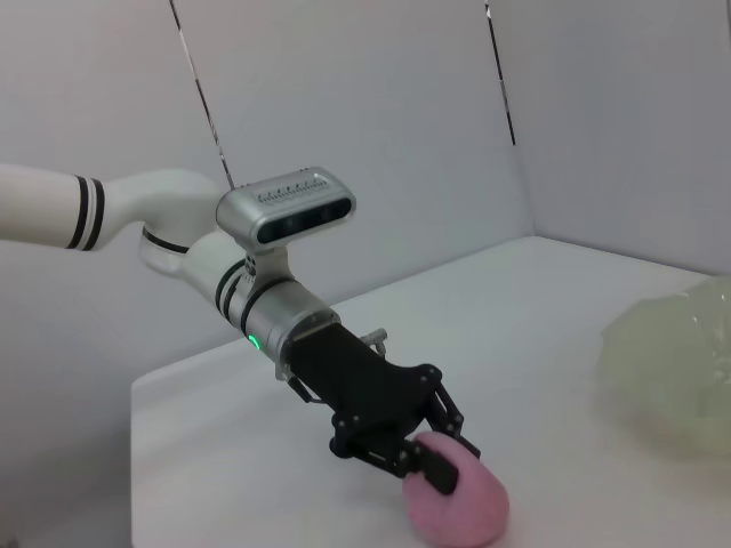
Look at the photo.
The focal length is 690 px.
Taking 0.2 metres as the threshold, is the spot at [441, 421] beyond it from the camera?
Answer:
Yes.
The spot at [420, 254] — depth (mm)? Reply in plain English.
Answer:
The range from the camera to the spot at [420, 254] is 998 millimetres.
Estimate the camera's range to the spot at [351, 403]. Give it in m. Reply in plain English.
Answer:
The depth of the spot at [351, 403] is 0.44 metres.
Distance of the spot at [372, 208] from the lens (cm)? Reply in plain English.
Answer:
The estimated depth of the spot at [372, 208] from the camera is 96 centimetres.
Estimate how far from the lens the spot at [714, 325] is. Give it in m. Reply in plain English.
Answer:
The spot at [714, 325] lies at roughly 0.55 metres from the camera.
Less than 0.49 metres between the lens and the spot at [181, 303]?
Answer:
No.
